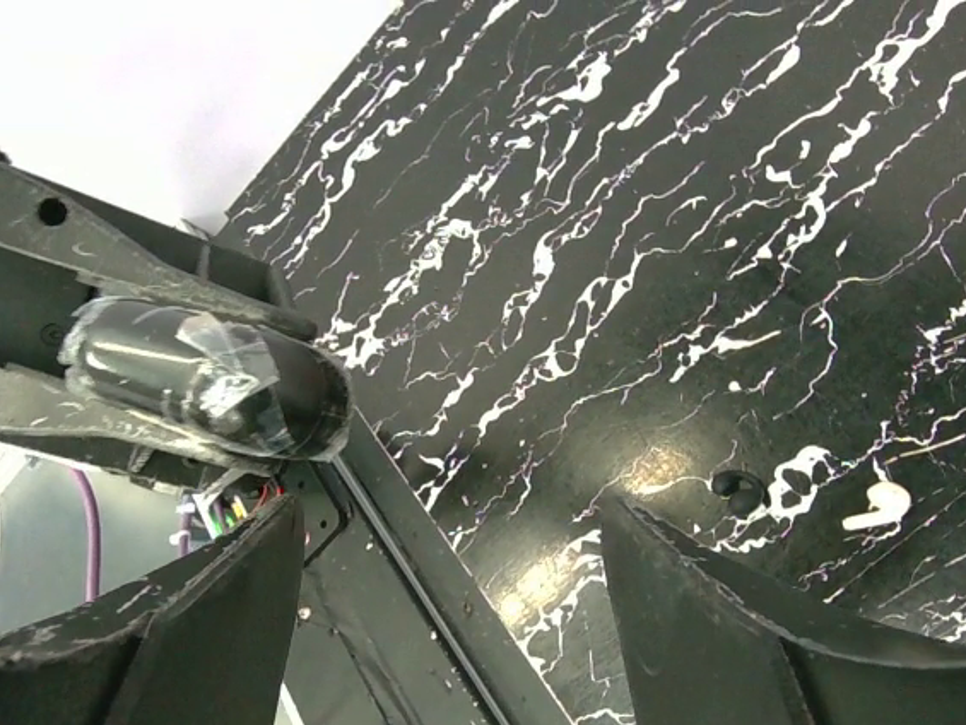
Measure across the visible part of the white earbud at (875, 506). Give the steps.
Actual size ≈ 2.0 cm
Opposite edges: (871, 486), (879, 526)
Size in the image = √((879 − 871)² + (526 − 486)²) = 41 px
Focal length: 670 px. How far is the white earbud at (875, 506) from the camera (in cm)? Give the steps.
Distance from the camera = focal length × actual size ÷ size in the image = 670 × 2.0 ÷ 41 = 32.7 cm
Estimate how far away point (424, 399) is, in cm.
48.4
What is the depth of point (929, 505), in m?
0.32
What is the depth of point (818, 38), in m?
0.41
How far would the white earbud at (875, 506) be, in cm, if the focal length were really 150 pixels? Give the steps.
Distance from the camera = focal length × actual size ÷ size in the image = 150 × 2.0 ÷ 41 = 7.3 cm
